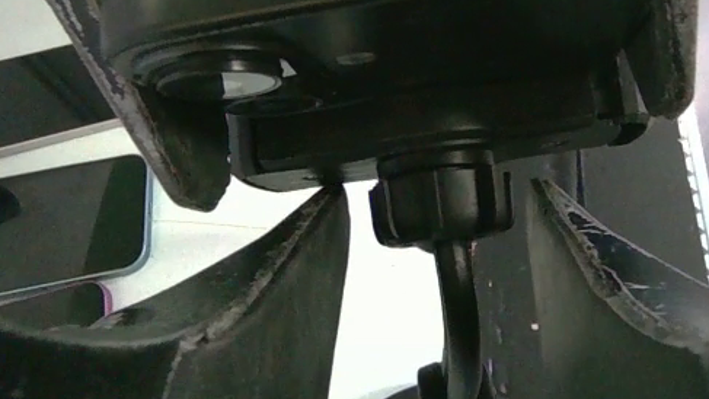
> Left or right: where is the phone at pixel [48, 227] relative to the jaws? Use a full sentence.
From the hand's current position, the phone at pixel [48, 227] is to the left.
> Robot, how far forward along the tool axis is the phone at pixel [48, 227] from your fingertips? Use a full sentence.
The approach depth from the fingertips to the phone at pixel [48, 227] is about 8.8 cm.
